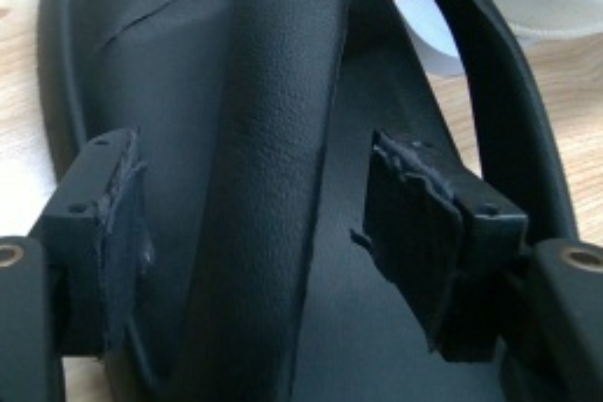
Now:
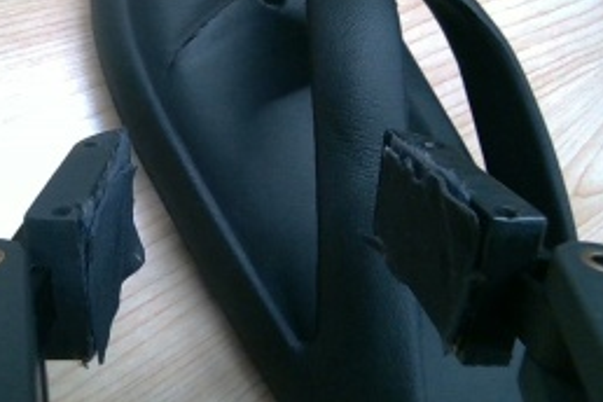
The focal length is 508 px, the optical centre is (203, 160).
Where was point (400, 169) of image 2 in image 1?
on the gripper
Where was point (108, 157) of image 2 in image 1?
on the gripper
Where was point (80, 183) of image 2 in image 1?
on the gripper
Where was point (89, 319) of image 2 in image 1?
on the gripper
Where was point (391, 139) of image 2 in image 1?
on the gripper
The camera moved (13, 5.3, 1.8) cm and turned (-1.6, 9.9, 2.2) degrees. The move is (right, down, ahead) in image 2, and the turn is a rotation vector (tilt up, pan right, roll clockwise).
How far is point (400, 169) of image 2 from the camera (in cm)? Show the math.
Same point in image 1: it moves with the camera, so can't triangulate
Depth by eye ≈ 9.5 cm
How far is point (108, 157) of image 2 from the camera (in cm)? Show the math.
Same point in image 1: it moves with the camera, so can't triangulate
Depth by eye ≈ 9.1 cm
